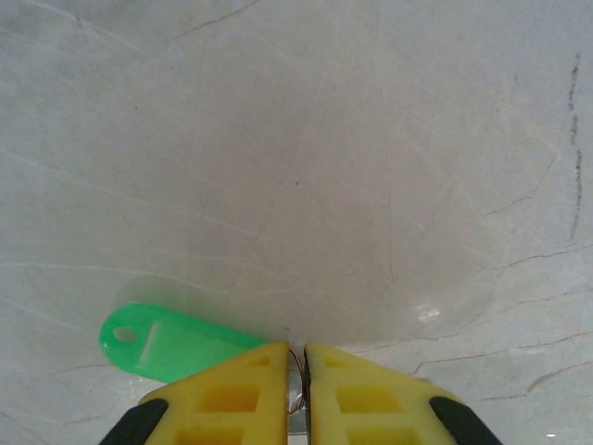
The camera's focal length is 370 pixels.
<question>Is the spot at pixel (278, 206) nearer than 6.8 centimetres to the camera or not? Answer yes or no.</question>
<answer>No</answer>
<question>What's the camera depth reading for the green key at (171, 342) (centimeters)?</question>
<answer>About 9.6 centimetres</answer>
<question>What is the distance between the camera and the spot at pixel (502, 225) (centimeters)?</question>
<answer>About 9.4 centimetres</answer>
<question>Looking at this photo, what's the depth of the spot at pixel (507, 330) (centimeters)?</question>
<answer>About 10.2 centimetres</answer>
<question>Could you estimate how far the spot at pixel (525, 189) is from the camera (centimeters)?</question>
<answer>About 9.2 centimetres</answer>
